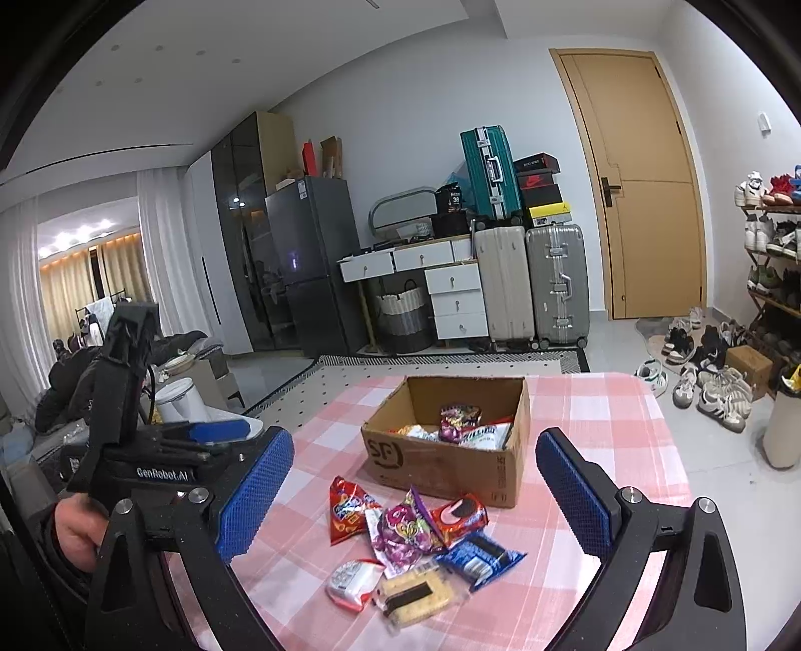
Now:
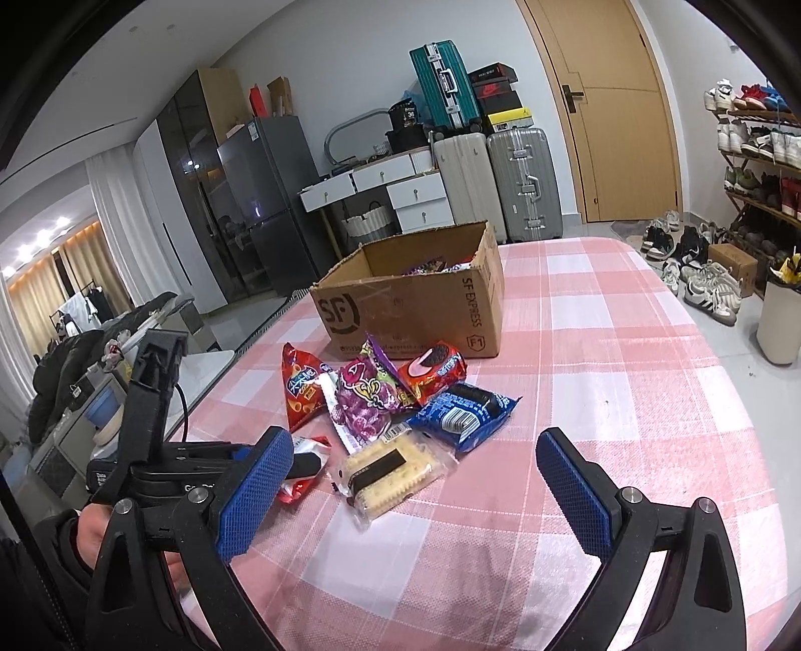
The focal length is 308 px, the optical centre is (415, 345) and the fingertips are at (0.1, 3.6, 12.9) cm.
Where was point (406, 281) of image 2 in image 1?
[449, 449]
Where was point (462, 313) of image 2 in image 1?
[492, 477]
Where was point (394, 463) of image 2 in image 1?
[423, 592]
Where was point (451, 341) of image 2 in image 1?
[478, 494]
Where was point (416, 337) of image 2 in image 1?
[449, 485]
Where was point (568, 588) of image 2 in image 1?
out of view
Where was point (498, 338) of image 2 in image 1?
[518, 490]
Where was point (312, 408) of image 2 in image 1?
[354, 530]
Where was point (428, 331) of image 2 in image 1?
[460, 483]
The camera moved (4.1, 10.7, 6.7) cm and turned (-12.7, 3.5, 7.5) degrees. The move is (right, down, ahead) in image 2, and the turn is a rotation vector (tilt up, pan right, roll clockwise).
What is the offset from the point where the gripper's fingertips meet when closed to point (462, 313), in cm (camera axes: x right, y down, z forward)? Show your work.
In image 1: (492, 477)
Lens distortion: too large to triangulate
Depth by eye: about 32.4 cm
Right of the camera: about 5.1 cm
Down from the camera: about -3.4 cm
Offset = (right, down, depth) - fingertips = (5.1, -3.4, 32.4) - (0.1, 3.6, 12.9) = (5.0, -7.0, 19.5) cm
If I closed now, would that point be between the fingertips? no
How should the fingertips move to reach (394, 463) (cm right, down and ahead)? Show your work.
In image 1: (423, 592)
Lens distortion: too large to triangulate
Depth by eye: about 24.5 cm
Right of the camera: about -1.7 cm
Down from the camera: about 9.9 cm
Offset = (right, down, depth) - fingertips = (-1.7, 9.9, 24.5) - (0.1, 3.6, 12.9) = (-1.8, 6.3, 11.6) cm
If I closed now, would that point be between the fingertips? no
